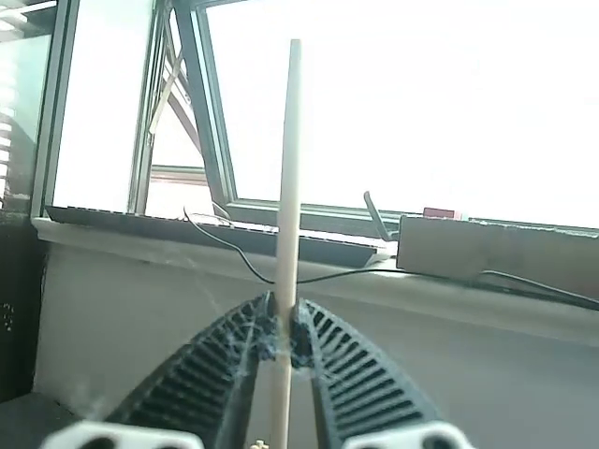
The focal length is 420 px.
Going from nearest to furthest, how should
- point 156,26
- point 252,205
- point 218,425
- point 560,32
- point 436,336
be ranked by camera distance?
point 218,425, point 436,336, point 560,32, point 156,26, point 252,205

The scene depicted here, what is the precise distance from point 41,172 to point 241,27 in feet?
1.45

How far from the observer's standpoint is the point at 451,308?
358 mm

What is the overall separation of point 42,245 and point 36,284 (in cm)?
5.9

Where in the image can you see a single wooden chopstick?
(288, 168)

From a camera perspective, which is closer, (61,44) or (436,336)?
(436,336)

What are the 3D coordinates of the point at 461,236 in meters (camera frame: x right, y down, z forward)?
(0.128, 0.009, 0.355)

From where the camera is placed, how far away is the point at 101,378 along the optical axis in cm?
58.2

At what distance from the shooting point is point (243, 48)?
818 millimetres

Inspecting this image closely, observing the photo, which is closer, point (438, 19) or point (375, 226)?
point (438, 19)

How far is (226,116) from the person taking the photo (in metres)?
0.90

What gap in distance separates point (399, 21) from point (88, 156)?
21.51 inches

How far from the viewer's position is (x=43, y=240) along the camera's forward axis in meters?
0.62

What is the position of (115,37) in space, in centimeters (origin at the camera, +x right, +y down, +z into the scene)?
(-31.0, -29.9, 67.6)

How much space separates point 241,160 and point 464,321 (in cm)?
67.9

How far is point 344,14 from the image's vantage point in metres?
0.72

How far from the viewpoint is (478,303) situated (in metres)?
0.35

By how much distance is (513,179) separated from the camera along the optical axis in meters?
0.70
